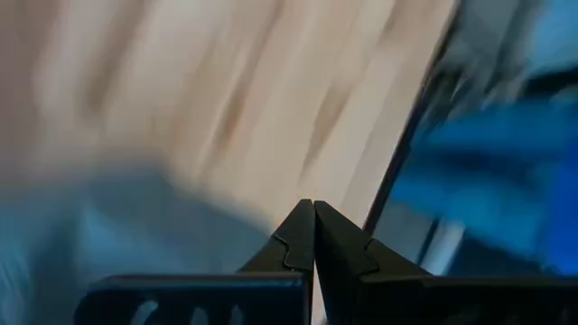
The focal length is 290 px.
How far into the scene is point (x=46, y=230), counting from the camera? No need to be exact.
227 mm
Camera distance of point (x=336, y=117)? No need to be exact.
341 mm
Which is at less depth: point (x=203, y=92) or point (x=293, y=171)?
Point (x=203, y=92)
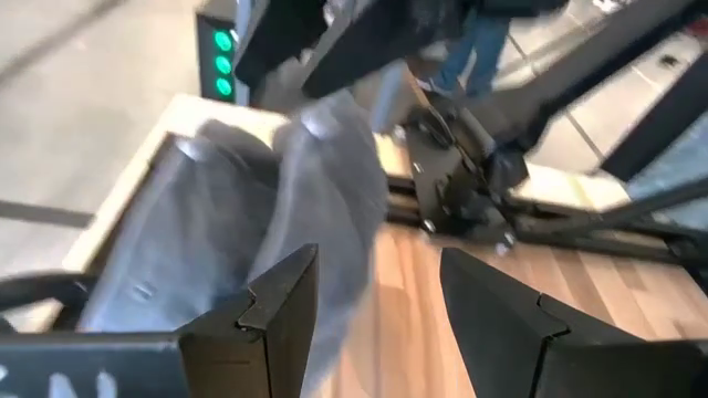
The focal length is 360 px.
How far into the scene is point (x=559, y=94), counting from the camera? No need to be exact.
344 mm
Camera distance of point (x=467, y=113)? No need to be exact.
392 mm
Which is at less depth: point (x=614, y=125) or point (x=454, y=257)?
Point (x=454, y=257)
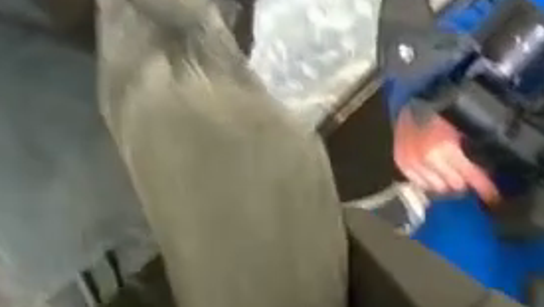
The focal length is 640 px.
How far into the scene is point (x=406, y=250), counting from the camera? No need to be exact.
87 mm
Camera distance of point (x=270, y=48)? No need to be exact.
2487 mm
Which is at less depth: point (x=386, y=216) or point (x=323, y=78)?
Point (x=386, y=216)
